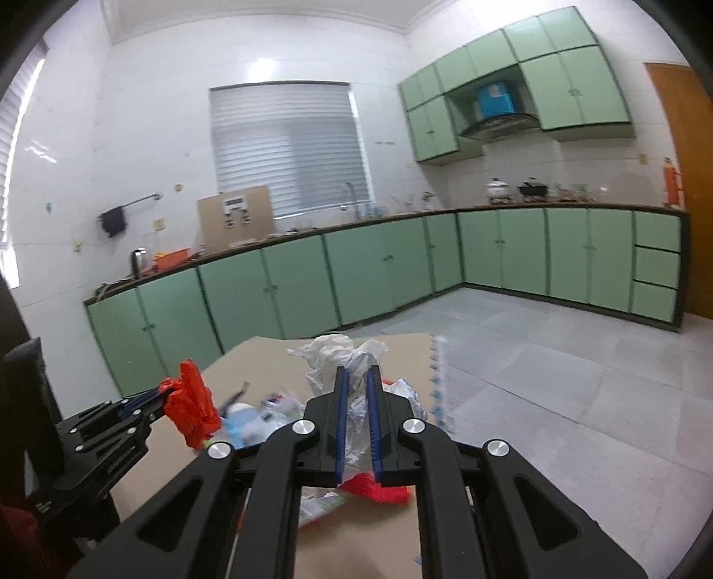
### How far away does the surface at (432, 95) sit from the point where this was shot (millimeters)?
2132

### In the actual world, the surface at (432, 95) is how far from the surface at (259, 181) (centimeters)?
194.9

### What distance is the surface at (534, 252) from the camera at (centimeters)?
178.7

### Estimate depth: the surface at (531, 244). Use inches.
70.4

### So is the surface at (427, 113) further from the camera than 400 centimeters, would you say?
no

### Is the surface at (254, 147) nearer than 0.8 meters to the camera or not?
no

